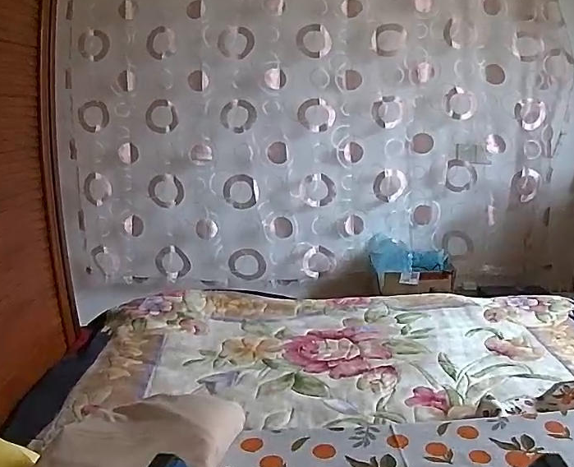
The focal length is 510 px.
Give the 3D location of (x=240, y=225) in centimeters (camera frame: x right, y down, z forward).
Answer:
(-19.8, -3.5, 215.2)

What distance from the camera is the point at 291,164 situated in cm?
210.3

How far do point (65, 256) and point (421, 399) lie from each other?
3.180 feet

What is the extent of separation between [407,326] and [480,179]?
105.4 centimetres

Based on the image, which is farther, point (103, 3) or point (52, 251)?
point (103, 3)

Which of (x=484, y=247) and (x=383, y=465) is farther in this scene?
(x=484, y=247)

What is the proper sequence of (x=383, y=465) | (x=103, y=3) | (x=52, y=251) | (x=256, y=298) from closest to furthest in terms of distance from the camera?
(x=383, y=465), (x=52, y=251), (x=256, y=298), (x=103, y=3)

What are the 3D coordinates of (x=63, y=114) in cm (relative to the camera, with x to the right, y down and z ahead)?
(-98.7, -55.6, 206.3)

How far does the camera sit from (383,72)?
2.019 m

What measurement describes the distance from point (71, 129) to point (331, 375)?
1653 millimetres

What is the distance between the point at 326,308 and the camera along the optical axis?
56.85 inches

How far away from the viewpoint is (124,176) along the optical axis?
2.116 m

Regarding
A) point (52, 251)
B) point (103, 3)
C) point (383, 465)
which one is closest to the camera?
point (383, 465)

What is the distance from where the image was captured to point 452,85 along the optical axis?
2013 millimetres

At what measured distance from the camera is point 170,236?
7.101 ft

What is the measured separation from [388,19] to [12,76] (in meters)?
1.496

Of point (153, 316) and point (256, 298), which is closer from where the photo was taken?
point (153, 316)

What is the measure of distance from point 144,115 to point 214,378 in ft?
4.502

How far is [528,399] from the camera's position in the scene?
89.3 cm

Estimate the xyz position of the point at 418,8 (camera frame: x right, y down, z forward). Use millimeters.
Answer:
(510, -971, 1956)

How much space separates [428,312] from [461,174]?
91.0 centimetres

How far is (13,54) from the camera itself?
3.270 ft

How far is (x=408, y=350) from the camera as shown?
116.5 cm
